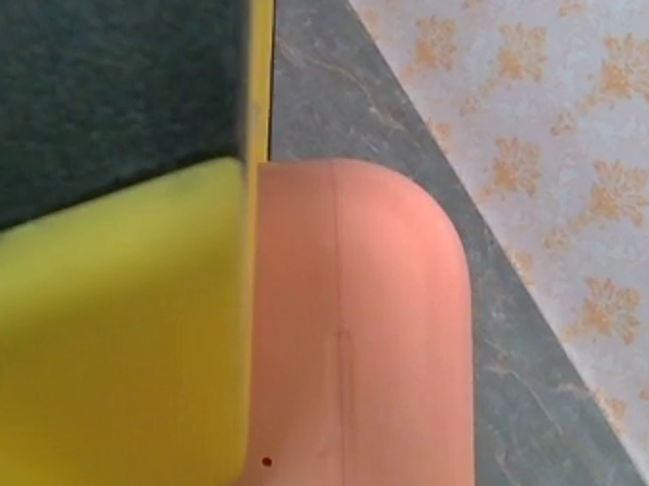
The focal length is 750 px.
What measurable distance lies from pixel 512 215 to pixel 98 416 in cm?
63.2

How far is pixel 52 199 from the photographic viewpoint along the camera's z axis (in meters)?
0.051

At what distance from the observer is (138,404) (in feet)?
0.206

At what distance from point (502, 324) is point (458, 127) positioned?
7.83 inches

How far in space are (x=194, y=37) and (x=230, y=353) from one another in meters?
0.026

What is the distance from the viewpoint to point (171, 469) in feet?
0.230

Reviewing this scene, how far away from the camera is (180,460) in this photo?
6.9 centimetres

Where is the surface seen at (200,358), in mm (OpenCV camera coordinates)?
(-10, 10, 61)

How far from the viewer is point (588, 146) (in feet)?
1.991

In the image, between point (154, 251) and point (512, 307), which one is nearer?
point (154, 251)

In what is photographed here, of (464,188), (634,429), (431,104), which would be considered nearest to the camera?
(634,429)

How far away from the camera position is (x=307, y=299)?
0.074 meters

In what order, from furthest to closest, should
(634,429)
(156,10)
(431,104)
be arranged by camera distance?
1. (431,104)
2. (634,429)
3. (156,10)

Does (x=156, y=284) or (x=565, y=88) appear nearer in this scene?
(x=156, y=284)

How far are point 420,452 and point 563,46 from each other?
0.593 m

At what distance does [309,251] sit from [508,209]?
0.617m

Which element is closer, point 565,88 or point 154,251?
point 154,251

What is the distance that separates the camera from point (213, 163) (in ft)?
0.171

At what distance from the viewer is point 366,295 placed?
0.075m

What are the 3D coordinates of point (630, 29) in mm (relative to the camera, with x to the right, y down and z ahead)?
(229, -160, 572)

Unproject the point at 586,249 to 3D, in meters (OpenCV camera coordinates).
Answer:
(0.213, 0.006, 0.619)

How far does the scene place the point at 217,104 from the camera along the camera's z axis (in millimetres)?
51
